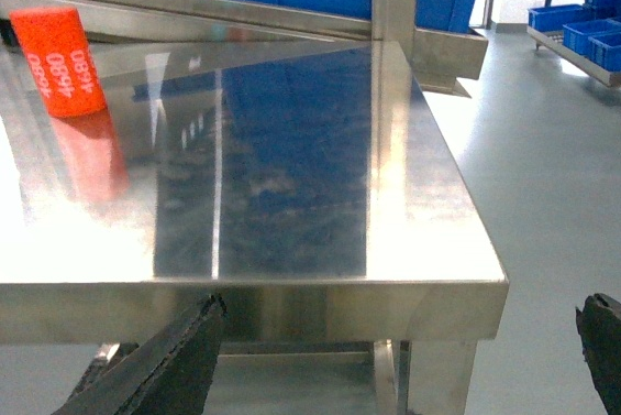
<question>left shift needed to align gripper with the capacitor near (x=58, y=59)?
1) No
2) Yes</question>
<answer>2</answer>
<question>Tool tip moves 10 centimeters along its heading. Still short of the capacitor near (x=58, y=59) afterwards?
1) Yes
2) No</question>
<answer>1</answer>
